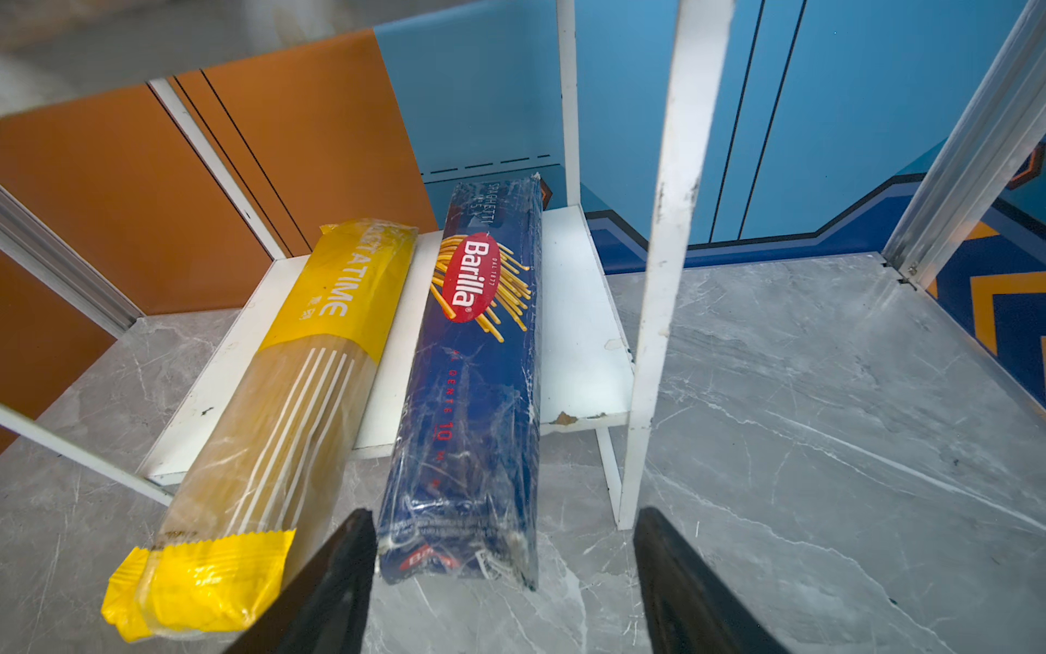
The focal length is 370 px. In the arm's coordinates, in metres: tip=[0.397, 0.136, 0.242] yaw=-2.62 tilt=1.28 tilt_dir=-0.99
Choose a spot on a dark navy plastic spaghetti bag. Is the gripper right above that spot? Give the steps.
Dark navy plastic spaghetti bag: at (459, 507)
Spot straight below the gripper: (528, 570)
Gap right in the picture ≈ -0.021 m
Gap up in the picture ≈ 0.016 m
Picture right, in the arm's axes = (cos(yaw), sin(yaw)) = (cos(-2.62), sin(-2.62)) = (-0.867, -0.498)
Picture up, in the arm's axes = (-sin(yaw), cos(yaw)) = (0.498, -0.867)
Move = gap right · picture right + gap up · picture up = -0.021 · (-0.867, -0.498) + 0.016 · (0.498, -0.867) = (0.026, -0.003) m
Target = tip + move = (0.397, 0.136) + (0.026, -0.003) = (0.423, 0.133) m
Length of the move = √(0.026² + (-0.003)²) = 0.026 m
Lined up (within 0.02 m)? 0.026 ≥ 0.02, so no
